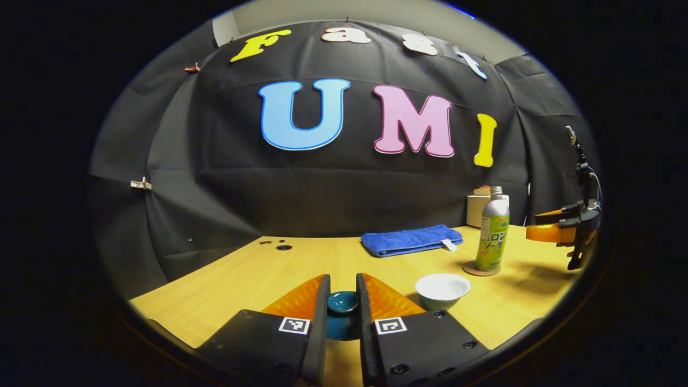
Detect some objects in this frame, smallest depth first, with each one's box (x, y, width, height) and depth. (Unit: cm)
white bowl: [415, 273, 56, 37]; 19.4 cm
blue towel: [361, 225, 102, 32]; 50.6 cm
blue letter U: [259, 78, 91, 72]; 53.6 cm
pink letter M: [373, 85, 81, 72]; 56.2 cm
white box: [466, 195, 43, 33]; 65.3 cm

